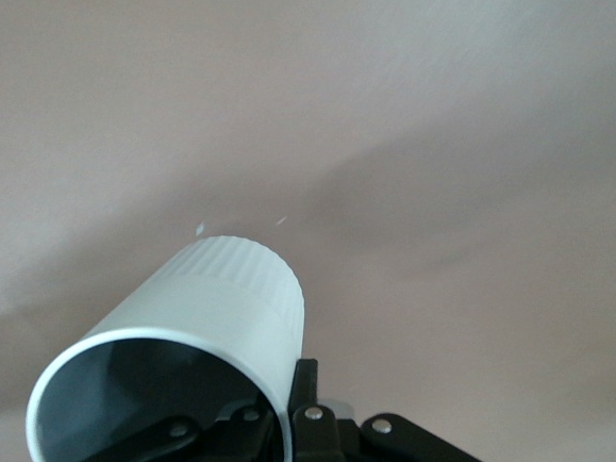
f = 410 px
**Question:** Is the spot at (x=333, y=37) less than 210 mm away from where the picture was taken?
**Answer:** no

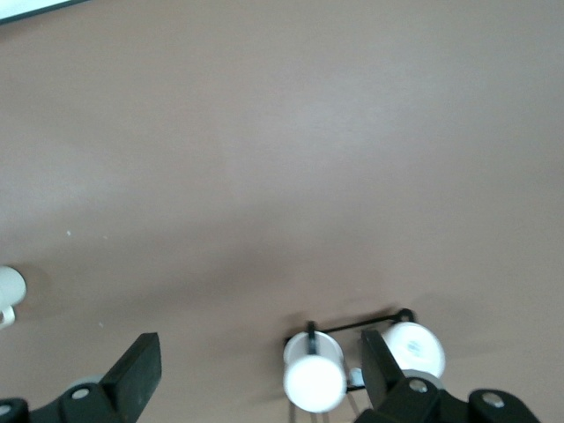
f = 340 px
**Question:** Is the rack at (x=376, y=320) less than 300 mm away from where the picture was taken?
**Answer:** no

